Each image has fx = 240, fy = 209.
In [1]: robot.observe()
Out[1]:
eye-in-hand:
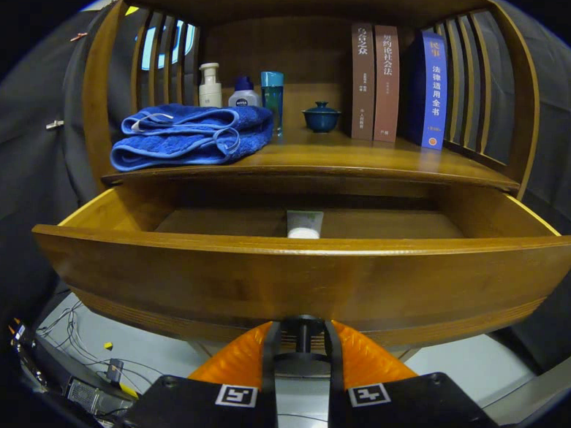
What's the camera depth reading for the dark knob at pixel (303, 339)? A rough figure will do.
0.11 m
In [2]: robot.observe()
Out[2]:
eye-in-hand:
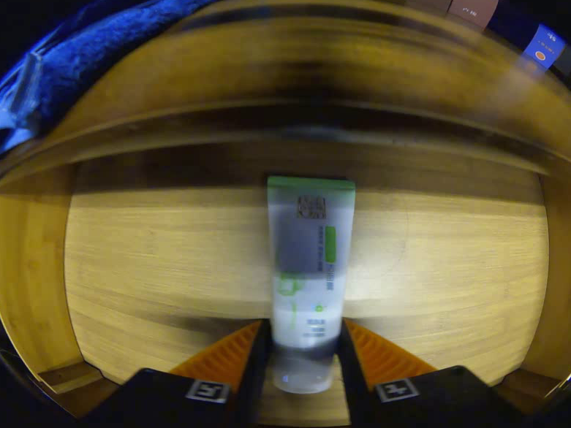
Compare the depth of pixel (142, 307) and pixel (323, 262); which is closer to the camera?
pixel (323, 262)
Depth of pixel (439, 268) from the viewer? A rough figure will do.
0.13 m
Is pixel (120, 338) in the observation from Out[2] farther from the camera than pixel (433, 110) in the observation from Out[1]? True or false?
false
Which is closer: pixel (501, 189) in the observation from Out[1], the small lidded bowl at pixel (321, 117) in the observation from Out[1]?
pixel (501, 189) in the observation from Out[1]
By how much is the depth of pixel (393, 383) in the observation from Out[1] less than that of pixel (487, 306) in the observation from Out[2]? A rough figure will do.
0.07 m
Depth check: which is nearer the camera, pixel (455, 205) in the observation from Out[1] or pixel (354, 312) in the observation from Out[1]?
pixel (354, 312) in the observation from Out[1]
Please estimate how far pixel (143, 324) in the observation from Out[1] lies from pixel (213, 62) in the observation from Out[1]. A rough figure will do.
0.62 m
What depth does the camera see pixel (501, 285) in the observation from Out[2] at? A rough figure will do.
0.13 m
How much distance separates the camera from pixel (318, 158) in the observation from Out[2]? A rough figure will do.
0.15 m
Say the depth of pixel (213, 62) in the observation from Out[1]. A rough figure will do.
0.46 m
